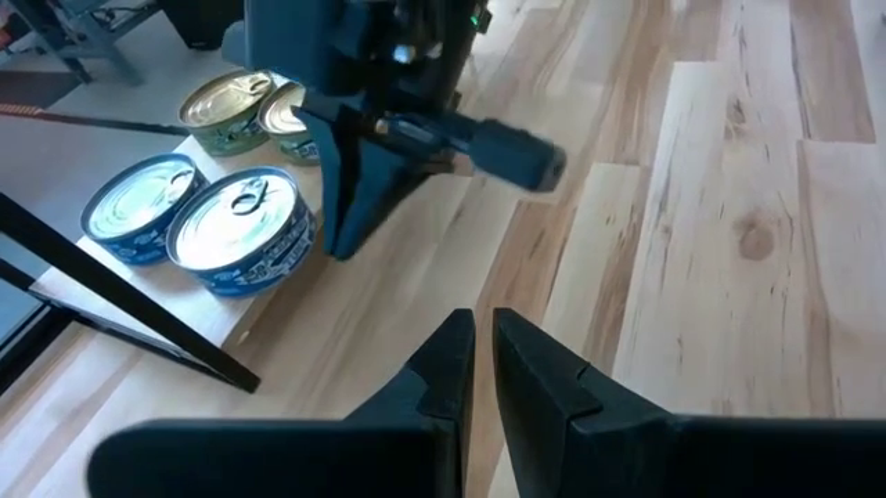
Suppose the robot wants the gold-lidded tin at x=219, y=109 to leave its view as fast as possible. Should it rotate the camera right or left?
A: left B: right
B
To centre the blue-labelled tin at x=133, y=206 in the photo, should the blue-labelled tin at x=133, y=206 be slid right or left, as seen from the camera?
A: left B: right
B
